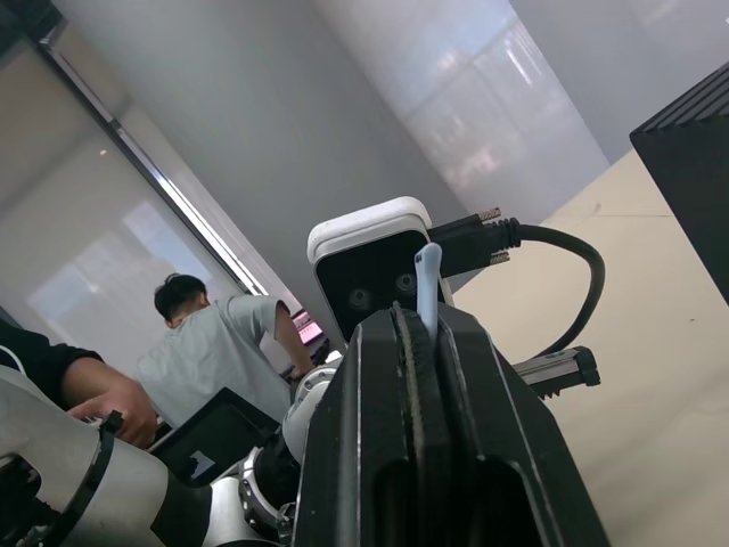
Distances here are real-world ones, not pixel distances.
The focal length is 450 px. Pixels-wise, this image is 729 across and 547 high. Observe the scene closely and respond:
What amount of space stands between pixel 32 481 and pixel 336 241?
0.675ft

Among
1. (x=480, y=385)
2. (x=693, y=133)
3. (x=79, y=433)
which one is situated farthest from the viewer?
(x=79, y=433)

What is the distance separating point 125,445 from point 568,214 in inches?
22.98

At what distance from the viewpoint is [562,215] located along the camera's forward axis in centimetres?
63.2

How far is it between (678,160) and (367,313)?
12.8 centimetres

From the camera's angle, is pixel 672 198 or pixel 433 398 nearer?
pixel 433 398

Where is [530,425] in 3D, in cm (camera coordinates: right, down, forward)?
(2.3, 2.1, 6.2)

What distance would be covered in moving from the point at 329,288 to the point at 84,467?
0.628 ft

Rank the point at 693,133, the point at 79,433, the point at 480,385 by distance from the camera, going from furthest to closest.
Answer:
the point at 79,433 > the point at 693,133 > the point at 480,385

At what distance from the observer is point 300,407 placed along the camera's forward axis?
0.28 metres

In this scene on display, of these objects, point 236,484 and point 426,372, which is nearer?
point 426,372

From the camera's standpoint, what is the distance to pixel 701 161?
16.2 centimetres

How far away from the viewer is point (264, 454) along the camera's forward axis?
11.77 inches

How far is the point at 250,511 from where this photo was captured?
0.956 ft

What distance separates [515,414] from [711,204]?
0.16 meters

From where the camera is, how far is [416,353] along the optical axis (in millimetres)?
73

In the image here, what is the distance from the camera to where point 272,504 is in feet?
0.95

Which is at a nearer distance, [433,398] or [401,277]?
[433,398]

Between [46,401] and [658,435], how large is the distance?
1.240ft

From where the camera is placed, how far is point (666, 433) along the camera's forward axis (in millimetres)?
253

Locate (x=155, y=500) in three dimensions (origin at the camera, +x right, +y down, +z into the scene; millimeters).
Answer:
(-125, 137, 270)

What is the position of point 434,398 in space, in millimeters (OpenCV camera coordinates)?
(10, 18, 66)

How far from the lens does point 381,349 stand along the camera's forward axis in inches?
2.83
